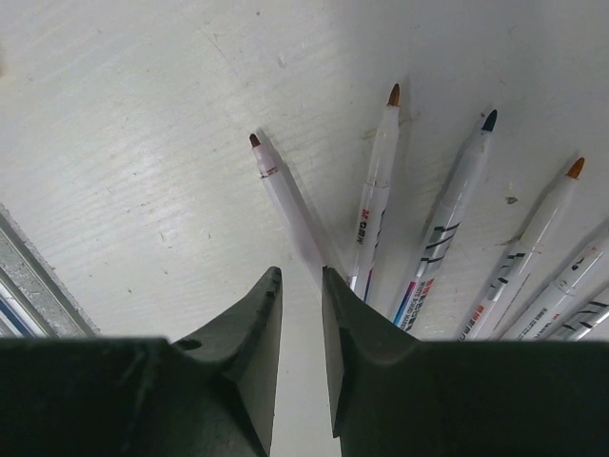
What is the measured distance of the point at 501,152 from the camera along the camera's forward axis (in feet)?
0.438

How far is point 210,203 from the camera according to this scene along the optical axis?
0.546ft

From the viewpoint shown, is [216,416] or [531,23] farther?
[531,23]

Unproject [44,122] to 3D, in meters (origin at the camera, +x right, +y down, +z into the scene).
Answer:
(-0.117, -0.049, 0.164)

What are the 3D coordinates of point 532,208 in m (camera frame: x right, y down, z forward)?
(0.087, -0.008, 0.141)

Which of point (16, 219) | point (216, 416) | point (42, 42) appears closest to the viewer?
point (216, 416)

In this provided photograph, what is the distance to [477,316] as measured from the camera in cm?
16.0

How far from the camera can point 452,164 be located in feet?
0.455

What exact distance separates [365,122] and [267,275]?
0.067 meters

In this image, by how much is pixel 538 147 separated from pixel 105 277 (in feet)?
0.696

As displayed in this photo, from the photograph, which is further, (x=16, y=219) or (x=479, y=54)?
(x=16, y=219)

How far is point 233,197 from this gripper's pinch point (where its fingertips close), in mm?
46

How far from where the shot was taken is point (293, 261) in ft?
0.566

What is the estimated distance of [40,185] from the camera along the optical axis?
0.593ft

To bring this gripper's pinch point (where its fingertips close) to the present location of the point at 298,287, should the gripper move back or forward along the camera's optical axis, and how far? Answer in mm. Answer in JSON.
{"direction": "forward", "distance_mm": 29}

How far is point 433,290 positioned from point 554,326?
5.2cm

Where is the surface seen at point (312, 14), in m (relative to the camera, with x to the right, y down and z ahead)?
(0.002, -0.074, 0.125)

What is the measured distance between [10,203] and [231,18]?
152mm

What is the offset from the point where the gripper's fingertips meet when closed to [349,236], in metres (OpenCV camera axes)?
(0.020, -0.015, 0.012)

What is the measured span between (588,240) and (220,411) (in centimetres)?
15.1

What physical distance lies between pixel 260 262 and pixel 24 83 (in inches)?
5.02

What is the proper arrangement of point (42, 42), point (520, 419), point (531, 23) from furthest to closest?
1. point (42, 42)
2. point (531, 23)
3. point (520, 419)

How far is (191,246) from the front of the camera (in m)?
0.180

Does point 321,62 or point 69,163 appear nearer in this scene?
point 321,62

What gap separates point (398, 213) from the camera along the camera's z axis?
0.152 m

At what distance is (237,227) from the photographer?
17.0 cm

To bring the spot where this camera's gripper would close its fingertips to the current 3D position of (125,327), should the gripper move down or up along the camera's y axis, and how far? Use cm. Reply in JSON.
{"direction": "down", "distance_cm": 3.9}
